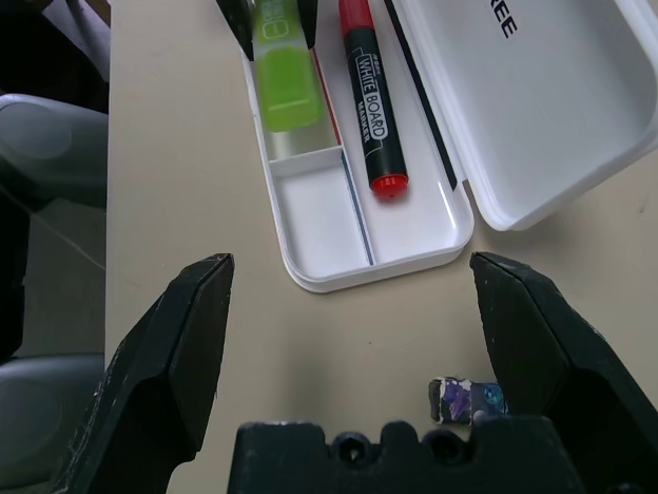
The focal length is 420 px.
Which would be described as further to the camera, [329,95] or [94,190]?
[94,190]

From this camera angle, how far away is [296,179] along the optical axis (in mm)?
202

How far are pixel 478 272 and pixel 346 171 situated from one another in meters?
0.099

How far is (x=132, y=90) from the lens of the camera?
0.225 m

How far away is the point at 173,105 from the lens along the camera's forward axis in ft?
0.725

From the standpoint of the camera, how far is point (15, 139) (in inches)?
13.32

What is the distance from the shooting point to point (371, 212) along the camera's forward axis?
19.5 cm

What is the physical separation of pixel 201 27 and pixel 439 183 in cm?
16.4

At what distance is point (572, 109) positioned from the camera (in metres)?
0.137

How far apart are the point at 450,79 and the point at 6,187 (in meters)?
0.372

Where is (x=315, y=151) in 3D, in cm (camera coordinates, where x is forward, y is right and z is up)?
(20.9, -0.7, 4.8)

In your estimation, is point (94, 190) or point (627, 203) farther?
point (94, 190)

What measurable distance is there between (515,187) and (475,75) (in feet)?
0.181

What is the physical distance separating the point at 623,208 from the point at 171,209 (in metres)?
0.221

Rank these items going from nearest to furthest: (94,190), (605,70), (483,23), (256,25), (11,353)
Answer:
(605,70) → (483,23) → (256,25) → (11,353) → (94,190)

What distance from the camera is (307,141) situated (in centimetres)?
21.1

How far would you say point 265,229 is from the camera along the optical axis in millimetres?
197

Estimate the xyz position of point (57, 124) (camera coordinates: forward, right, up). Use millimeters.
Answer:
(367, -246, 111)

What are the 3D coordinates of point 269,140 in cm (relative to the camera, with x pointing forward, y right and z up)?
(20.9, -3.0, 5.4)

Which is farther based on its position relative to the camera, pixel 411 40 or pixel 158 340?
pixel 411 40

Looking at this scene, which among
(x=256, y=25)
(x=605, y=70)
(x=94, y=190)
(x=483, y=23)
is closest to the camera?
(x=605, y=70)

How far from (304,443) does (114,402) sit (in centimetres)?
3.3

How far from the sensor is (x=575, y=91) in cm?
13.5
